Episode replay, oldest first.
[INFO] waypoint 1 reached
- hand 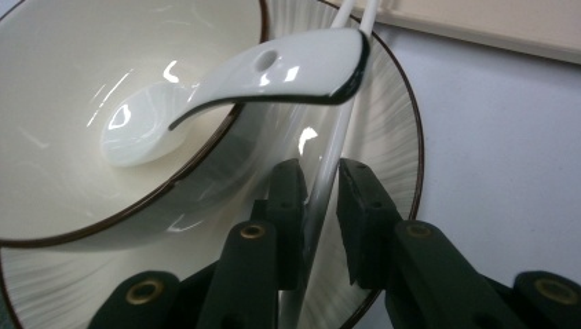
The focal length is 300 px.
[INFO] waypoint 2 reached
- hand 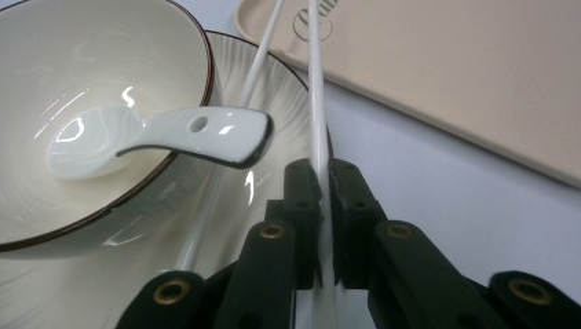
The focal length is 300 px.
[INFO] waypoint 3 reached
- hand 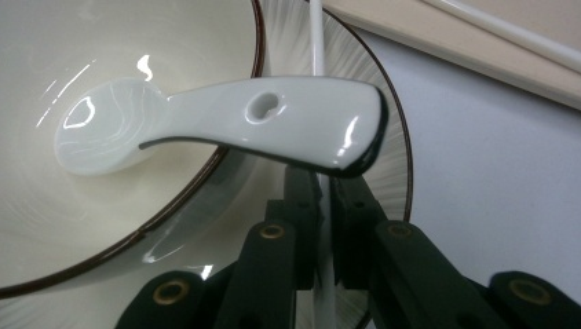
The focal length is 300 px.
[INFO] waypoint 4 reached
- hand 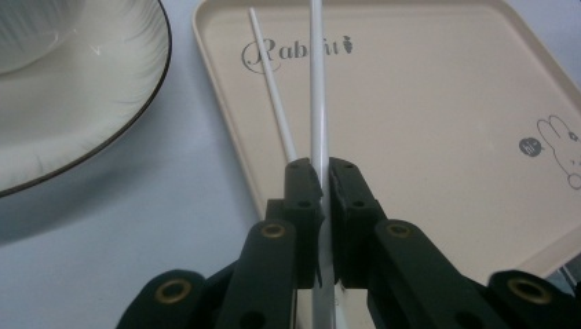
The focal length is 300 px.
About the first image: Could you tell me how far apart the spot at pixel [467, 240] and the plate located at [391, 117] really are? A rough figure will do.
Around 59 mm, point to point.
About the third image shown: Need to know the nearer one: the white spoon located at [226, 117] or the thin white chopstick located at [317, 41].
The white spoon is closest.
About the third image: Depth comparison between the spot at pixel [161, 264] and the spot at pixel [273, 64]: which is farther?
I'd go with the spot at pixel [273, 64].
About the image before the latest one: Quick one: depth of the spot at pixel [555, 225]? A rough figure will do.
Estimated at 125 mm.
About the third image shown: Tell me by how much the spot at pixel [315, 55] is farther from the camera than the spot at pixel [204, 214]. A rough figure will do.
That's about 59 mm.
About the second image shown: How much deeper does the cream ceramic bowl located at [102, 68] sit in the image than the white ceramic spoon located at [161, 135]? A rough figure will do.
Just about 55 mm.
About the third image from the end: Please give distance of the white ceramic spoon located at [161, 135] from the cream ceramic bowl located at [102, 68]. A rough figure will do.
That's roughly 86 mm.
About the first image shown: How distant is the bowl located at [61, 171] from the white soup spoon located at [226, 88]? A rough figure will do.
Roughly 95 mm.
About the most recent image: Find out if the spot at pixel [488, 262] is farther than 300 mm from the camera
No
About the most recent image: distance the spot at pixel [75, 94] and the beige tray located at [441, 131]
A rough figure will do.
The distance is about 255 mm.
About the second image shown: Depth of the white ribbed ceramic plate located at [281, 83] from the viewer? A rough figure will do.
Roughly 166 mm.
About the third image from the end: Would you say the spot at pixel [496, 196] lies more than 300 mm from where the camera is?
No
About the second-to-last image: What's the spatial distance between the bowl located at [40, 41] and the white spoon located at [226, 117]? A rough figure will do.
100 mm or so.
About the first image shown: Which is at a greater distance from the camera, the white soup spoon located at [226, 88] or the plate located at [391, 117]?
Looks like the plate.
